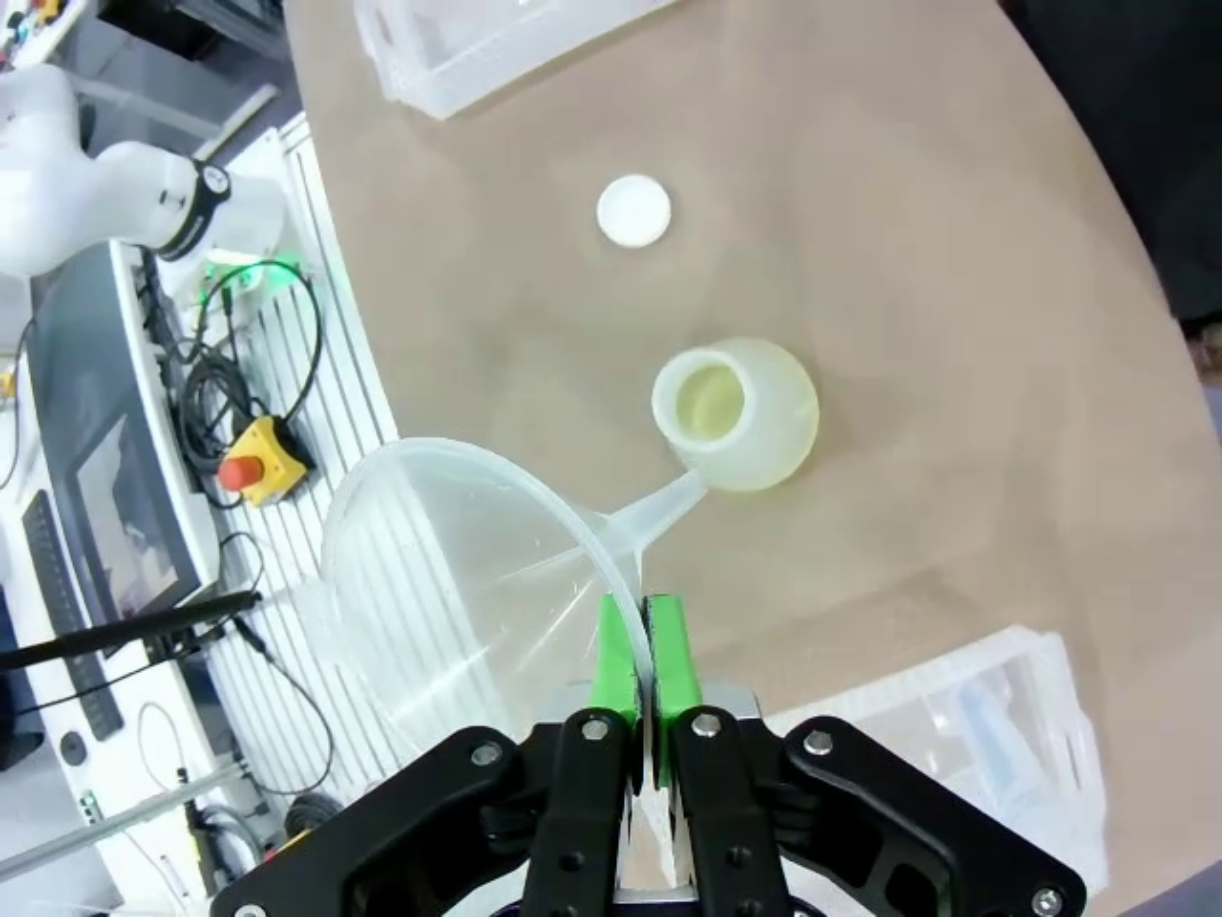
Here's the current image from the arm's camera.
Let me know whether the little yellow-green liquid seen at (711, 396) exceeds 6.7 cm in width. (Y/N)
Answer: N
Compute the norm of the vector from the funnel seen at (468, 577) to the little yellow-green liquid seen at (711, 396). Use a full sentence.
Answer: The estimated distance from the little yellow-green liquid seen at (711, 396) to the funnel seen at (468, 577) is 18.0 cm.
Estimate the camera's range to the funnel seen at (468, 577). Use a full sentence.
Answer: The photo places the funnel seen at (468, 577) at a depth of 17.1 cm.
